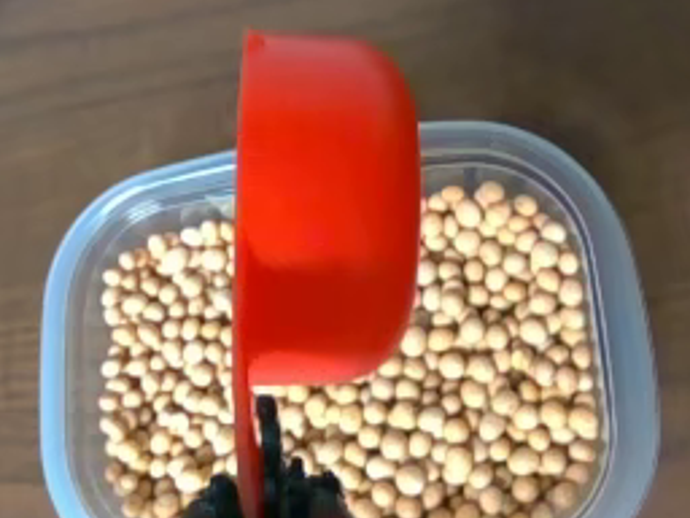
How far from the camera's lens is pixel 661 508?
26.5cm

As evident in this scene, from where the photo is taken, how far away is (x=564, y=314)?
0.227 meters

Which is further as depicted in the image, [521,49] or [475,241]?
[521,49]

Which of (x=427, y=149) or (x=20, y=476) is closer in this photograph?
(x=427, y=149)

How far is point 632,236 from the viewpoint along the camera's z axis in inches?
11.09

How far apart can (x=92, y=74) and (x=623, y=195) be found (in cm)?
20.6

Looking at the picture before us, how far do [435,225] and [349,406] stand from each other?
0.177 ft

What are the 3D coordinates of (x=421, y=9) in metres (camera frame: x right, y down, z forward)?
(0.026, -0.088, 0.314)

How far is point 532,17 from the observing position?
11.96 inches

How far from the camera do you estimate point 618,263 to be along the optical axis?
8.36 inches

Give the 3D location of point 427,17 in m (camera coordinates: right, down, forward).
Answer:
(0.028, -0.085, 0.314)

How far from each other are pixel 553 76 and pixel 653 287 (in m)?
0.076

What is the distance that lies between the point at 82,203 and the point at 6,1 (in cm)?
10.5

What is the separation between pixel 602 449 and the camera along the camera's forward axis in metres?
0.216

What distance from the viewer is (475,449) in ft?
0.743

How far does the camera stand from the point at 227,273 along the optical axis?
10.00 inches

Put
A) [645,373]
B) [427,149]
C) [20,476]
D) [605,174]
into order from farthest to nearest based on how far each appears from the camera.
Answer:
1. [20,476]
2. [605,174]
3. [427,149]
4. [645,373]

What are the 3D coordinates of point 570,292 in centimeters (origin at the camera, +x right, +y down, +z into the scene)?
(5.5, 0.8, 22.7)

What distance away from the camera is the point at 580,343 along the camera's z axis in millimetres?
223

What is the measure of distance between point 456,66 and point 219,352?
0.132 metres

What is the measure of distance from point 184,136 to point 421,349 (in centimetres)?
14.3

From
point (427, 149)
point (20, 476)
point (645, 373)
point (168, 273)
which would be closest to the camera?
point (645, 373)

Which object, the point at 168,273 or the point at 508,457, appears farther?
the point at 168,273
